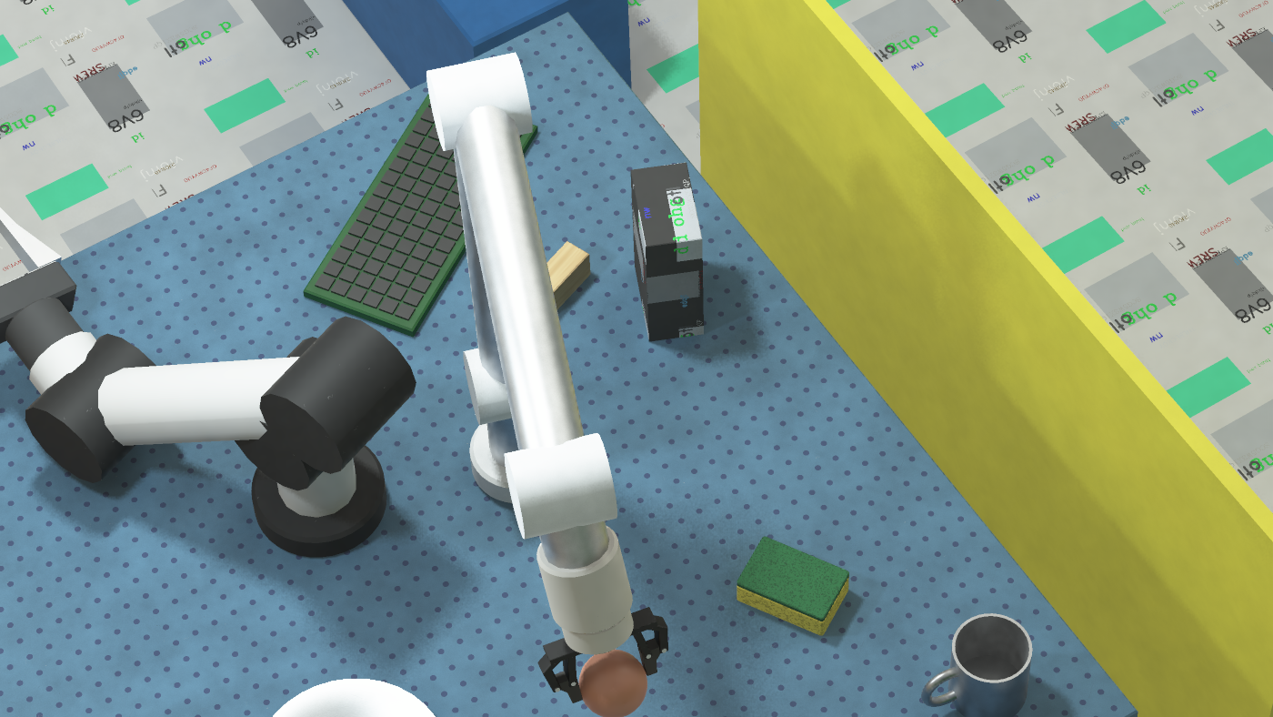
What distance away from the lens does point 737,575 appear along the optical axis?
11.919 feet

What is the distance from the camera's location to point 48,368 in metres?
3.65

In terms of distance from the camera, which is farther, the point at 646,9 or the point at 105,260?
the point at 646,9

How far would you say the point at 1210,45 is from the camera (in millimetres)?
4971

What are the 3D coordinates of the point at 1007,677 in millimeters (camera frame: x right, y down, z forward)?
(363, 312, 3553)

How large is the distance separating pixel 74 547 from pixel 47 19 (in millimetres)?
1549

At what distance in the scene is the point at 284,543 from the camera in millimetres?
3647

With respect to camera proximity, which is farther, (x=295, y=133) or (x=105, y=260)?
(x=295, y=133)

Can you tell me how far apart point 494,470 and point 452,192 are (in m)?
0.38

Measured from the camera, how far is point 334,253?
3.86m

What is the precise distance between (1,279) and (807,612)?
1625 millimetres

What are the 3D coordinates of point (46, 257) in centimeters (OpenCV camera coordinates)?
(-60.9, -10.5, 375.0)

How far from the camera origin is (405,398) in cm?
349.0

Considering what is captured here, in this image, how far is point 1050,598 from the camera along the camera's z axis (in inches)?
161.40

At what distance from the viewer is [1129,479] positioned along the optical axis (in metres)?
3.75

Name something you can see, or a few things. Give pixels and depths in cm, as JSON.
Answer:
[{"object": "box", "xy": [667, 251], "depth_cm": 367.6}, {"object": "keyboard", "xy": [399, 235], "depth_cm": 386.8}]

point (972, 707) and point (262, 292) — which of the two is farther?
point (262, 292)

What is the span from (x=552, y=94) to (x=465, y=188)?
0.76 m
